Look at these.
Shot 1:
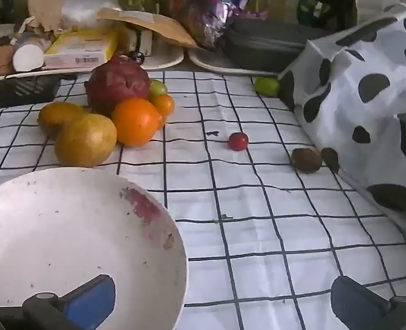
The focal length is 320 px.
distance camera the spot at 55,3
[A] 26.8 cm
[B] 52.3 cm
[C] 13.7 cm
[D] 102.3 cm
B

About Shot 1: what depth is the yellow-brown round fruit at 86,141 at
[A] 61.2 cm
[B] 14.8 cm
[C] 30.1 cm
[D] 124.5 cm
C

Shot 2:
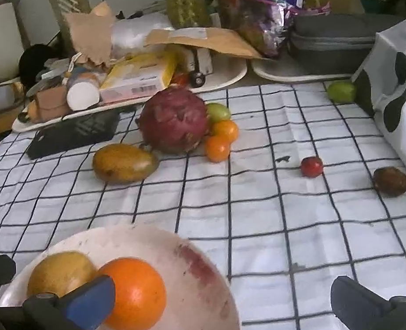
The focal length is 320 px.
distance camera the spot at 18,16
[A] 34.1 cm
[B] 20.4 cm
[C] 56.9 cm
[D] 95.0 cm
D

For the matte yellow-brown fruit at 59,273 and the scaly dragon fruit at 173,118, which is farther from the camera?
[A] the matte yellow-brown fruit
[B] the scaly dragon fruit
B

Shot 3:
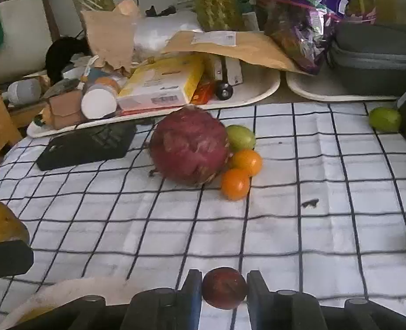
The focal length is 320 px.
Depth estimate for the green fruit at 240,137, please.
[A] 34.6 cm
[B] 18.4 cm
A

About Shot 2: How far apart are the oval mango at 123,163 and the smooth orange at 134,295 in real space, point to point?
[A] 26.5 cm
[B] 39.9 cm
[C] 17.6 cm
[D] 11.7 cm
C

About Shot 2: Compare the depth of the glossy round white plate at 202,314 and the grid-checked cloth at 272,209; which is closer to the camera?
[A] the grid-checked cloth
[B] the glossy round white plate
B

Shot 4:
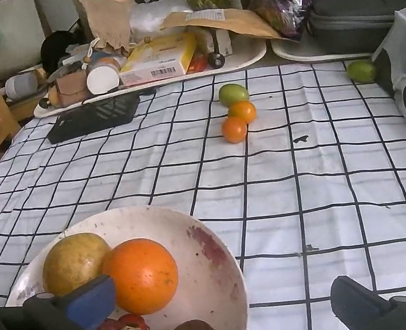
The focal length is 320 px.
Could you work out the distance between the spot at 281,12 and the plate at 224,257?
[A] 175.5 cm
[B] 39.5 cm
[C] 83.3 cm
B

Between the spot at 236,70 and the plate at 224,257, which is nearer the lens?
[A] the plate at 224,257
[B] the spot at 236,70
A

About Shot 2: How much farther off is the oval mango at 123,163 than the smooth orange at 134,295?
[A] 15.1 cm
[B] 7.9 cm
A

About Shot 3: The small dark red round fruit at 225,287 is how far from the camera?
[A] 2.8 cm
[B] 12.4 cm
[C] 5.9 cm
B

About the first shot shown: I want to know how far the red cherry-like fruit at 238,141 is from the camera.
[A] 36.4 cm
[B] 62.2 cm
A

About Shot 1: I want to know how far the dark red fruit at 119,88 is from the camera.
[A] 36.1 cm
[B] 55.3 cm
A

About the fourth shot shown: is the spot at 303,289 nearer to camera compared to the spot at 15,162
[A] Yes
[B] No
A

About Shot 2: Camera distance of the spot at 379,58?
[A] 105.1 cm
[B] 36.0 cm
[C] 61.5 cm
B

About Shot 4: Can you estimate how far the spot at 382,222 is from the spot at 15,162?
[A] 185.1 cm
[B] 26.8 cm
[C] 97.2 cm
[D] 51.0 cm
D

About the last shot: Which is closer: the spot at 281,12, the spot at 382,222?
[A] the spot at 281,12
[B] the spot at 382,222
B

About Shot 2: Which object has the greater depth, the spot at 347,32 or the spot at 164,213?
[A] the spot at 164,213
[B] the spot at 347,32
B

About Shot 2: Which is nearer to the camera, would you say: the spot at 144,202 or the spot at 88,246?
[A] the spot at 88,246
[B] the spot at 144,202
A

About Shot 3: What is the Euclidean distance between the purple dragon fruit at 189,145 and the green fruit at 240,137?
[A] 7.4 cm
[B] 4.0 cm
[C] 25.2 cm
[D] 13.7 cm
A

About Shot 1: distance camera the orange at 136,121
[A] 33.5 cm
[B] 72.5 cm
A

